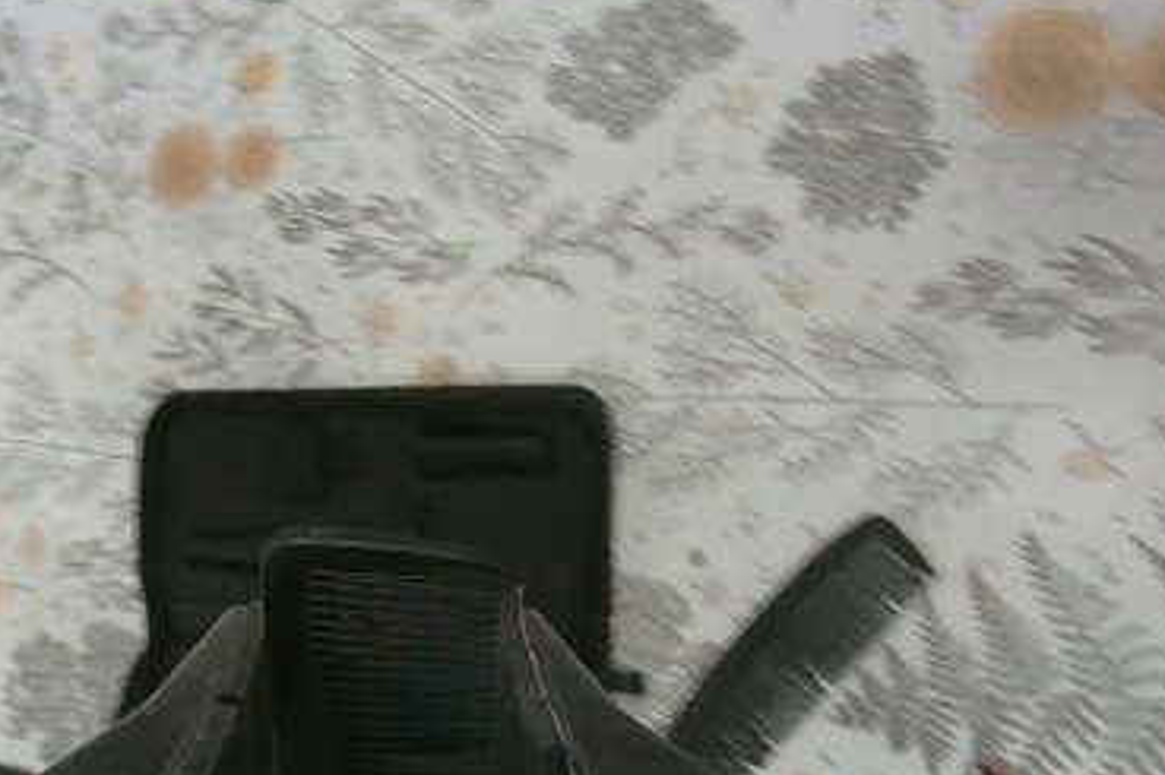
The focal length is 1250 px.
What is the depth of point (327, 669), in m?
0.145
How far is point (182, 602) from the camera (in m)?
0.558
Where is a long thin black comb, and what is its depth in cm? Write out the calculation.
Pixel: (853, 589)
Edges: (762, 615), (835, 681)
Apparent size = sqrt((835 - 762)^2 + (681 - 615)^2) = 98 px
Physical size: about 3.2 cm
Distance from the camera = focal length * physical size / apparent size = 1250 * 3.2 / 98 = 40.8 cm
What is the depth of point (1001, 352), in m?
0.399
